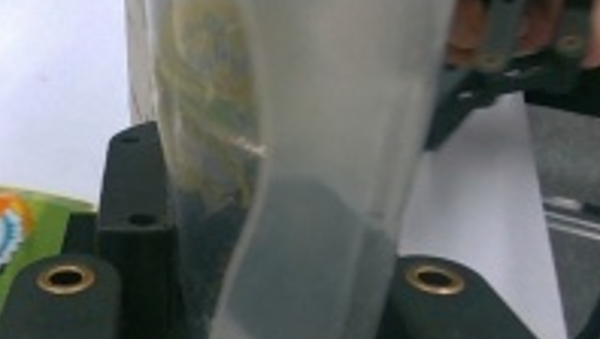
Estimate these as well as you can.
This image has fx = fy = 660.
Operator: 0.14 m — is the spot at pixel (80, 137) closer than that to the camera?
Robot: No.
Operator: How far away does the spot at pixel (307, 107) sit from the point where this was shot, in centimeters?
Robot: 6.5 cm.
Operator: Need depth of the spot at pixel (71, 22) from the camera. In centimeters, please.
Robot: 38.5 cm.
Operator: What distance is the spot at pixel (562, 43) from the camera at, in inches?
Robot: 8.6 in.
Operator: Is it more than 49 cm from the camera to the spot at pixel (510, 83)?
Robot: No.
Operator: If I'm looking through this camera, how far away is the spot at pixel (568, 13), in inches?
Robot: 8.7 in.
